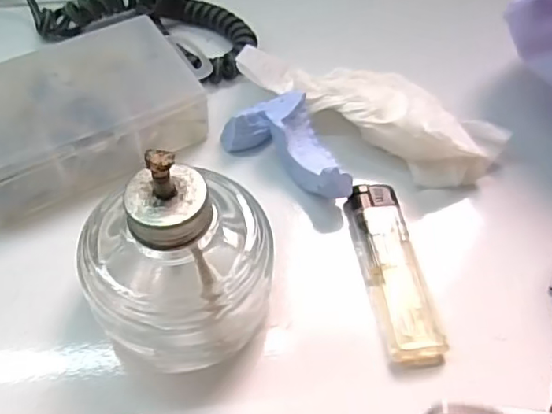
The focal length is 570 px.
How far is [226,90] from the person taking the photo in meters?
0.32

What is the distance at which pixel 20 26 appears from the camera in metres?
0.34

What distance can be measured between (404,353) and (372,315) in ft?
0.07

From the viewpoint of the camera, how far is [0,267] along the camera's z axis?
250 mm

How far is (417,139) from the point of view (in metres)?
0.27

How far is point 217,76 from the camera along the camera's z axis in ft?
1.04

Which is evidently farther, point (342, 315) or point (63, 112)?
point (63, 112)

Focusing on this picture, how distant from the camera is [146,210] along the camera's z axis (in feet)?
0.61

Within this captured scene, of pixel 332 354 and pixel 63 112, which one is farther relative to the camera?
pixel 63 112

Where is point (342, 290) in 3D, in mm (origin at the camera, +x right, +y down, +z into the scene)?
(29, 36, 249)

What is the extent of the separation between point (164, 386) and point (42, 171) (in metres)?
0.11

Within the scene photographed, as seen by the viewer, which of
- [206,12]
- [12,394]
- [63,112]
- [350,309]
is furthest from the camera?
[206,12]

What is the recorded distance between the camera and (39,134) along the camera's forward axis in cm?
25.9

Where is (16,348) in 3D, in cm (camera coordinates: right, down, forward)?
(-10.6, 5.7, 22.7)

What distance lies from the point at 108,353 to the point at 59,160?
0.09 metres

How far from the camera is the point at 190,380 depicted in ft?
0.73

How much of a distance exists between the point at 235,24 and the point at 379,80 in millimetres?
96

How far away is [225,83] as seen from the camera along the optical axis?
0.32 meters

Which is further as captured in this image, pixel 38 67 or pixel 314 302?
pixel 38 67

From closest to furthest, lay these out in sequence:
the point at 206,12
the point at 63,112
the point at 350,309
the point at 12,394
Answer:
the point at 12,394 → the point at 350,309 → the point at 63,112 → the point at 206,12

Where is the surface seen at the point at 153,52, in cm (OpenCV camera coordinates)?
(-6.2, -7.9, 28.9)

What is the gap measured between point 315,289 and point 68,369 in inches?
4.21

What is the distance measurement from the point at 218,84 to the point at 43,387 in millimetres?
182
